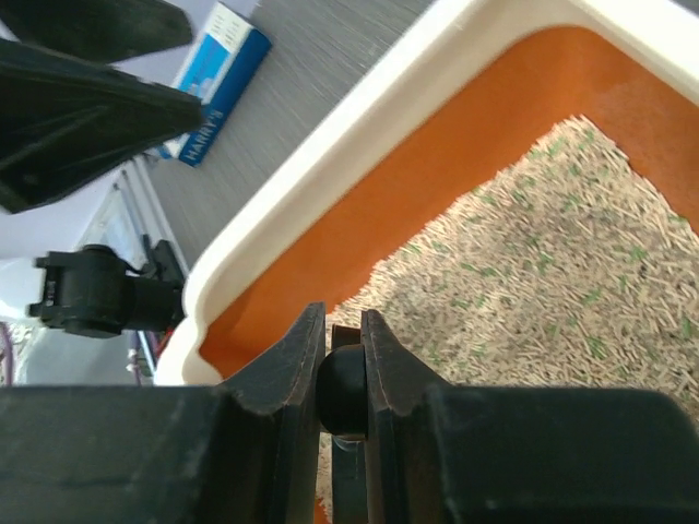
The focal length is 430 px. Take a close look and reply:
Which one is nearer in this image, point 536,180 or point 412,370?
point 412,370

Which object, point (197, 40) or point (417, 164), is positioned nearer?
point (417, 164)

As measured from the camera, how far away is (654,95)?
0.179 m

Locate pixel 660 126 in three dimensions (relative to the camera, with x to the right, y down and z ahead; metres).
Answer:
(0.140, -0.062, 0.192)

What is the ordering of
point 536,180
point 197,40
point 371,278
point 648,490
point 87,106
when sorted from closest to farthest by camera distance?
point 648,490 < point 87,106 < point 536,180 < point 371,278 < point 197,40

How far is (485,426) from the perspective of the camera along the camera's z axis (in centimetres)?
3.2

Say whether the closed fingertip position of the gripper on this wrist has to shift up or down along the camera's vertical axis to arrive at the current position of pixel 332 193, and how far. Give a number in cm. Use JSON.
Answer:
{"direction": "up", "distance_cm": 5.5}

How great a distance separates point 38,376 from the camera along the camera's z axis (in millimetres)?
756

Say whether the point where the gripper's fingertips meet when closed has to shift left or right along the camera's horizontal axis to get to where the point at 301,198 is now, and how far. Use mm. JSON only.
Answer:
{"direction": "left", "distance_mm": 22}

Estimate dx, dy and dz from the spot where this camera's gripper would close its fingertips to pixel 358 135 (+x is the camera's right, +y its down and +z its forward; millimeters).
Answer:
(6, -75, 46)

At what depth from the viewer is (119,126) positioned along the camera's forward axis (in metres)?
0.168

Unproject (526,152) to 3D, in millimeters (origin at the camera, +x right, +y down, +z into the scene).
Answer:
(114, -71, 276)

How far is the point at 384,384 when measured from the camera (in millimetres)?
77

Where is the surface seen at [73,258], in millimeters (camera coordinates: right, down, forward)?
(-274, -3, 418)

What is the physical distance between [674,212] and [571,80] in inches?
3.66

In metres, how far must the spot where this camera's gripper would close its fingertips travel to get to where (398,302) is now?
0.174

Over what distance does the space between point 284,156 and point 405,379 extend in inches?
16.46

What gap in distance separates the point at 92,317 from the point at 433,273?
33.1 cm

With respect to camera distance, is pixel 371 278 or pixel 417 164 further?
pixel 371 278

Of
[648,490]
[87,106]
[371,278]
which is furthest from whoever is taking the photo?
[371,278]

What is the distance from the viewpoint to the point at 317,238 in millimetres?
267

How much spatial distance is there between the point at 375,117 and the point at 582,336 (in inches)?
6.83

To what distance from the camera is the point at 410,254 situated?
1.022 feet

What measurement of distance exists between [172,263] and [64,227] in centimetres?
31.3

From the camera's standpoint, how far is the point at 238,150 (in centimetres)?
52.0

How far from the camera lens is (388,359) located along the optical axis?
3.63 inches

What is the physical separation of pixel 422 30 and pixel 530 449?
0.577ft
